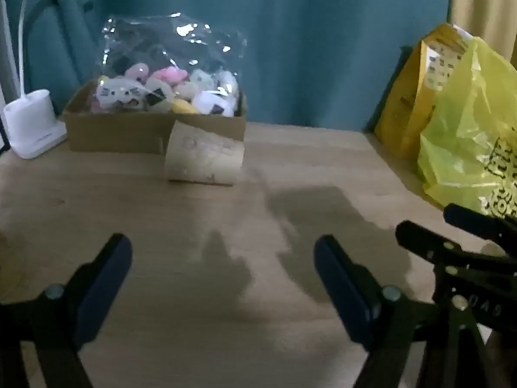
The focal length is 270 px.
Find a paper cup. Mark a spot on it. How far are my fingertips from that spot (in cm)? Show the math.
Where the fingertips would meet: at (219, 239), depth ≈ 13.1 cm
Paper cup: at (199, 155), depth ≈ 28.4 cm
Forward = object depth - fingertip depth = 28.4 - 13.1 = 15.3 cm
Right of the fingertips ≈ -2.2 cm
Down from the fingertips ≈ -5.1 cm
Straight-line distance = √(forward² + right² + down²) = √(15.3² + (-2.2)² + (-5.1)²) = 16.3 cm
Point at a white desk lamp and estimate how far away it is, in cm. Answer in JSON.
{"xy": [36, 130], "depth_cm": 35.7}
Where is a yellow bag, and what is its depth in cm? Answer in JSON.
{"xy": [407, 108], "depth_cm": 35.8}
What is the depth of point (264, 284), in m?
0.218
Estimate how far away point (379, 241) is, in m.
0.256
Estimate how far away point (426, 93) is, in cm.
32.0
